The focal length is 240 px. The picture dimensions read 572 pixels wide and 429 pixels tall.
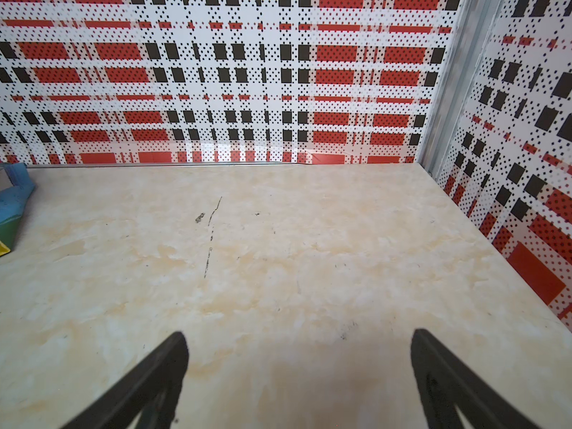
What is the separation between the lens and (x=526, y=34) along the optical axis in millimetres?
277

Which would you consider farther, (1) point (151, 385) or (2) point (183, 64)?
(2) point (183, 64)

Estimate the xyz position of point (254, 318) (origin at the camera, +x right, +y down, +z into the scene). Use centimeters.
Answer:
(-2.8, 8.9, 22.6)

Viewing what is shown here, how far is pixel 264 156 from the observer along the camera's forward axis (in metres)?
0.508

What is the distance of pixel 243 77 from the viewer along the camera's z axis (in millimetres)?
427

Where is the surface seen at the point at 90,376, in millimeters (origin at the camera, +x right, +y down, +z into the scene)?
(-148, 116, 198)

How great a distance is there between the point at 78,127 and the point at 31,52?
116 mm

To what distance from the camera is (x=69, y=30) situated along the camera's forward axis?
39.4 centimetres

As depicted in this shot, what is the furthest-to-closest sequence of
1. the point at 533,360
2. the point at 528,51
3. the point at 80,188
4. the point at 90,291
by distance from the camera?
1. the point at 80,188
2. the point at 528,51
3. the point at 90,291
4. the point at 533,360

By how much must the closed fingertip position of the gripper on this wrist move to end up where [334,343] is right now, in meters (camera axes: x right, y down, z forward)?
(0.036, 0.054, 0.109)

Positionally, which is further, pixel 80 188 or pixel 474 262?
pixel 80 188

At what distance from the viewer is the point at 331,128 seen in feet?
1.530

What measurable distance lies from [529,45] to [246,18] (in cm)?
38.8

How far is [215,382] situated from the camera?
0.618 ft

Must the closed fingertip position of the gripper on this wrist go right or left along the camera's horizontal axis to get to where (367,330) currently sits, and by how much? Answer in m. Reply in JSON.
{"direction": "right", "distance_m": 0.068}

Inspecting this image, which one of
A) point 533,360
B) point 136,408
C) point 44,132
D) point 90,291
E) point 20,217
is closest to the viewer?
point 136,408

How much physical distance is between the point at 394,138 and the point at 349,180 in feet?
0.488

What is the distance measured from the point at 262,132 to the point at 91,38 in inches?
11.62

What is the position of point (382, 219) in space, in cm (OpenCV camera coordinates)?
(13.5, 0.6, 32.6)

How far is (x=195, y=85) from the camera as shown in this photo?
438 millimetres

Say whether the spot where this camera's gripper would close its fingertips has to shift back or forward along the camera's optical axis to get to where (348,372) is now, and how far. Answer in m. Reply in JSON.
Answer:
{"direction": "forward", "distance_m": 0.092}

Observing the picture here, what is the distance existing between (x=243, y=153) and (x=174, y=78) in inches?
6.63

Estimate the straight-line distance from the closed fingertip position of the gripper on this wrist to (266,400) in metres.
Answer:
0.114

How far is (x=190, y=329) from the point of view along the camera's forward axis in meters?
0.221

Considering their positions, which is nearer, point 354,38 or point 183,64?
point 354,38

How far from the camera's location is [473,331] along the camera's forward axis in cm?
20.4
